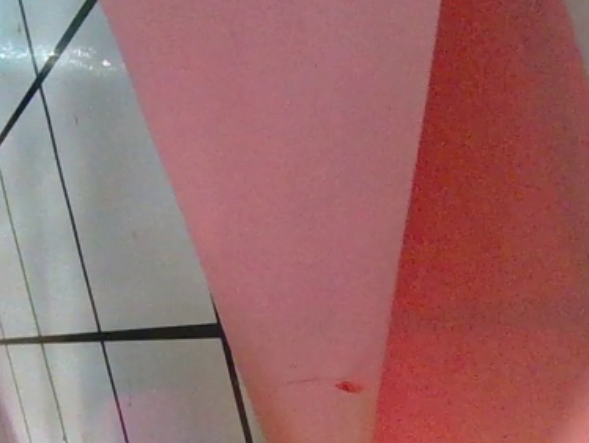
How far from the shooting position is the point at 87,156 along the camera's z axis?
0.704 feet

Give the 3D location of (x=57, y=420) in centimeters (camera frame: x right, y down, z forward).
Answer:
(-12.6, 10.5, 32.2)

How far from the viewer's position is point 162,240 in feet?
0.580

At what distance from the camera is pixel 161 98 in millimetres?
158

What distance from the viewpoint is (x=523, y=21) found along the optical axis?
0.080 meters

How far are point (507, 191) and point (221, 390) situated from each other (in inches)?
4.13

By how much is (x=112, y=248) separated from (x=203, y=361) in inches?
2.46

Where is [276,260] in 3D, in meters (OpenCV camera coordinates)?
(-0.004, 0.008, 0.126)

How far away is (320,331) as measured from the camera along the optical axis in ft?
0.388

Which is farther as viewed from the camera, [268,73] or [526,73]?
[268,73]

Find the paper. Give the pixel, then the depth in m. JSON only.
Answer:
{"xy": [303, 163], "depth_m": 0.118}

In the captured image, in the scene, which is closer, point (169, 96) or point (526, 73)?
point (526, 73)

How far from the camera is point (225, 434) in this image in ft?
0.544

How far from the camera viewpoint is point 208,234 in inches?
5.83

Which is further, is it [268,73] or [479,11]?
[268,73]

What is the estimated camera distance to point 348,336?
0.113 meters

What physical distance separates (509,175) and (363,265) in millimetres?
32

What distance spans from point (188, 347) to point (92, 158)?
0.250 feet
